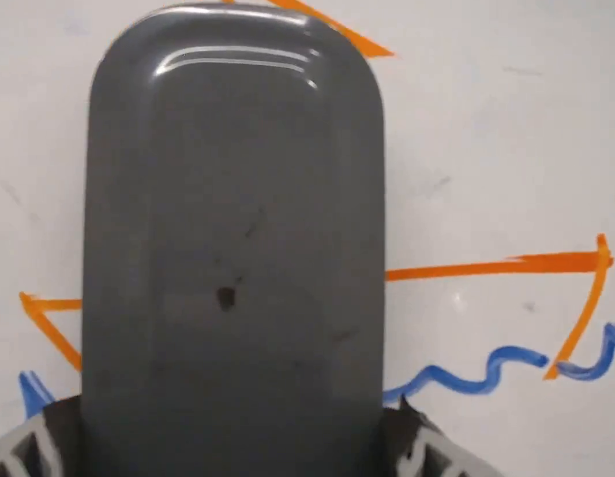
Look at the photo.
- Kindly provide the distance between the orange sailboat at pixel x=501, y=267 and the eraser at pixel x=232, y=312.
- 7.0 centimetres
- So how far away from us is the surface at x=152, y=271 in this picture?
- 10.5 centimetres
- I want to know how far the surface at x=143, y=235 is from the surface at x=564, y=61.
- 11.0 centimetres
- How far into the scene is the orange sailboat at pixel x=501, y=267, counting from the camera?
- 14.0 centimetres
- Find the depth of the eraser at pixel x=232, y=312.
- 10.6 centimetres
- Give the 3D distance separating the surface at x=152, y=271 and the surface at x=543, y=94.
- 10.3 centimetres
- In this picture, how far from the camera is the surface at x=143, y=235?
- 10.5 centimetres
